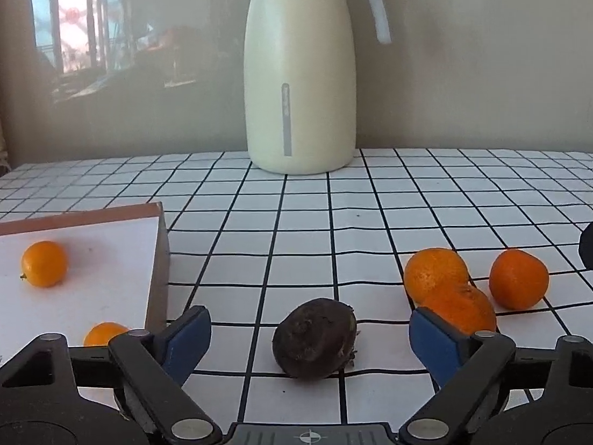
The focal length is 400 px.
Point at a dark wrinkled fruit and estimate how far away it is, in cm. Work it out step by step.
Position in the image: (312, 343)
Edges: (273, 338), (355, 338)
Size in the image = 355 - 273 = 82 px
Real size ≈ 4.0 cm
Distance = focal length · real size / size in the image = 400 · 4.0 / 82 = 19.5 cm
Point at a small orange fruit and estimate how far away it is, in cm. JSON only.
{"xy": [518, 275], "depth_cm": 21.5}
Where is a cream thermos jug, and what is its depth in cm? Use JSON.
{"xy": [300, 51], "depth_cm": 40.0}
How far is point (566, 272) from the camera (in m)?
0.259
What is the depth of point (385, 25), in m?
0.400
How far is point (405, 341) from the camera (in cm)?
21.1
